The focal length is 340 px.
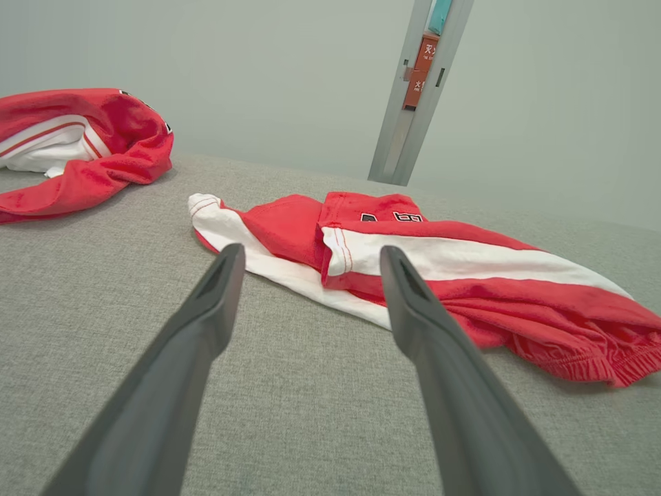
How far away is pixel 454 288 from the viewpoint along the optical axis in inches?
10.00

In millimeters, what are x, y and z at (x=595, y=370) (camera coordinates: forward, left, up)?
(223, -168, -77)

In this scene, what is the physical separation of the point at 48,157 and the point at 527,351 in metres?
0.464

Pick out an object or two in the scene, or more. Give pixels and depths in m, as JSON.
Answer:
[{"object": "shorts", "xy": [447, 275], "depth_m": 0.269}]

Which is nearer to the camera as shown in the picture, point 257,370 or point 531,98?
point 257,370

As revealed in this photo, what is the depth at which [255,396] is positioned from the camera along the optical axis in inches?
7.66

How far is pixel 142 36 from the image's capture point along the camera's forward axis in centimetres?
58.1

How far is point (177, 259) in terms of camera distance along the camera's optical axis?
263mm

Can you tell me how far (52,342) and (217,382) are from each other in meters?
0.107

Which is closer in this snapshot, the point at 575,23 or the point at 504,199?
the point at 575,23

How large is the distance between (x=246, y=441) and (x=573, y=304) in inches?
9.53

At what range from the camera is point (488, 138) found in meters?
0.751

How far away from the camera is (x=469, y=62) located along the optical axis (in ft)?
2.156

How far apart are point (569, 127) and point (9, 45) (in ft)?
3.827

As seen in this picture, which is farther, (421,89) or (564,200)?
(564,200)

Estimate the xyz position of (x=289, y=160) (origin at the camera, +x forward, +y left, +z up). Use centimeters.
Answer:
(75.1, 9.3, 20.0)

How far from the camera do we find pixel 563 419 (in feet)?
0.734

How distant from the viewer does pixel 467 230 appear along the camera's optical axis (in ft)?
0.909
